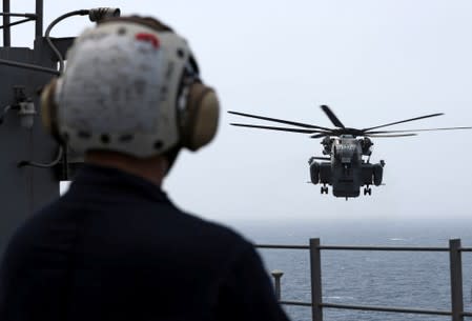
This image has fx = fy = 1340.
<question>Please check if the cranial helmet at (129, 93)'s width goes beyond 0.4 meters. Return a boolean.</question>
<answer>False</answer>
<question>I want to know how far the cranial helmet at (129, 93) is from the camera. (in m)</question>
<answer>1.99</answer>
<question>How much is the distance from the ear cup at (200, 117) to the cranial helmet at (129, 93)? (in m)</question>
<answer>0.13</answer>
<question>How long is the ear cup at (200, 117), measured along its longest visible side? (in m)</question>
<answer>0.10</answer>
